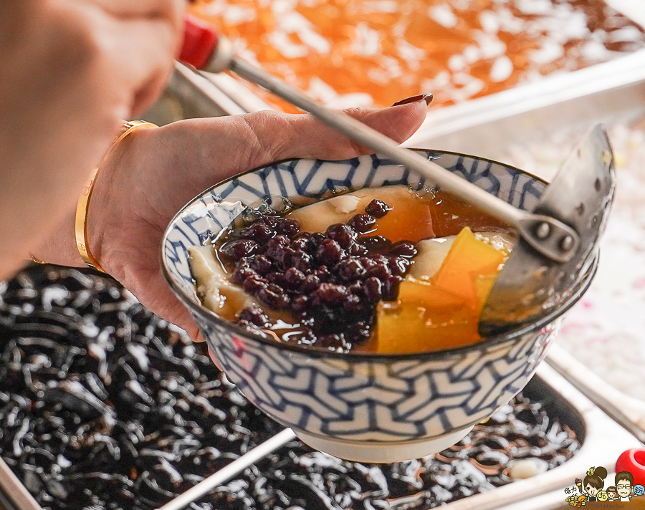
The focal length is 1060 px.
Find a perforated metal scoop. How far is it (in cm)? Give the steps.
Location: (537, 228)
Edges: (196, 42), (590, 257)
Apparent size = sqrt((590 - 196)^2 + (257 - 42)^2) = 449 px
Actual size ≈ 14.1 cm
Distance from the camera = focal length * actual size / apparent size = 1060 * 14.1 / 449 = 33.3 cm
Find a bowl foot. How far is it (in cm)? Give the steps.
Location: (383, 447)
Edges: (302, 441), (471, 428)
Apparent size = sqrt((471 - 302)^2 + (441 - 428)^2) = 169 px
Actual size ≈ 6.0 cm
Distance from the camera = focal length * actual size / apparent size = 1060 * 6.0 / 169 = 37.6 cm
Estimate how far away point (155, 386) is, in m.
0.486
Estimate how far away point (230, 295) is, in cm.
37.6
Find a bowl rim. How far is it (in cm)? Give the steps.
Location: (371, 356)
Edges: (163, 273), (572, 306)
Apparent size = sqrt((572 - 163)^2 + (306 - 273)^2) = 410 px
Actual size ≈ 12.6 cm
Distance from the camera = focal length * actual size / apparent size = 1060 * 12.6 / 410 = 32.6 cm
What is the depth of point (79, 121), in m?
0.291
